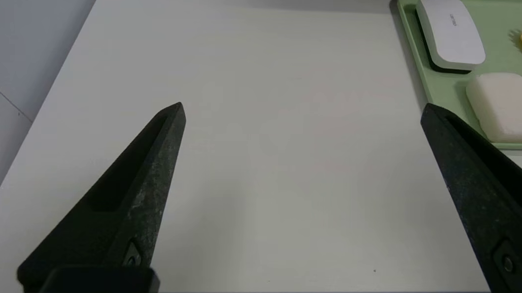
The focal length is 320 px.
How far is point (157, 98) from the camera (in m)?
0.353
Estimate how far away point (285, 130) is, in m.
0.339
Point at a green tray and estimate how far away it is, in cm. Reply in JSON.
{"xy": [502, 13], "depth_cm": 45.9}
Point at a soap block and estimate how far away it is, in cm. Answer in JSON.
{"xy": [511, 115], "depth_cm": 32.4}
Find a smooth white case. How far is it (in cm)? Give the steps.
Location: (449, 30)
Opposite edges: (425, 39), (474, 24)
Size in the image = sqrt((474 - 425)^2 + (39 - 24)^2) = 51 px
Real size: about 6.2 cm
Depth = focal length * real size / size in the image = 320 * 6.2 / 51 = 38.9 cm
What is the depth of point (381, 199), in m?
0.303
